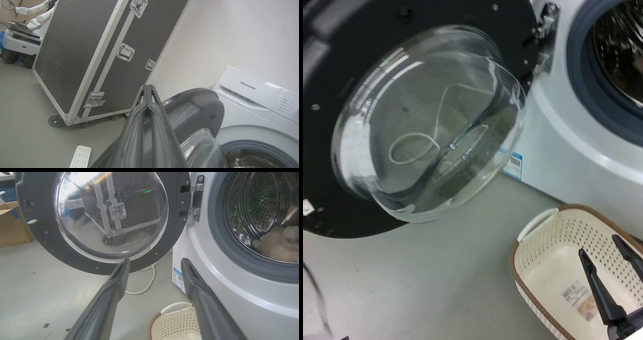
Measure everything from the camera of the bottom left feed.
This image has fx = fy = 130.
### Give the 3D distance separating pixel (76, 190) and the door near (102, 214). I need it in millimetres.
77 mm

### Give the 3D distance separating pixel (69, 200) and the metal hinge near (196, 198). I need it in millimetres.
365 mm

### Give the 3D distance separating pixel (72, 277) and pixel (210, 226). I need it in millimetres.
896 mm

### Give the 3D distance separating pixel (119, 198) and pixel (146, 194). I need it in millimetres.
68 mm

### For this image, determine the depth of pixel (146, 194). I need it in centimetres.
32.2 cm

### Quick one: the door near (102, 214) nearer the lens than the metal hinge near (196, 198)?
Yes

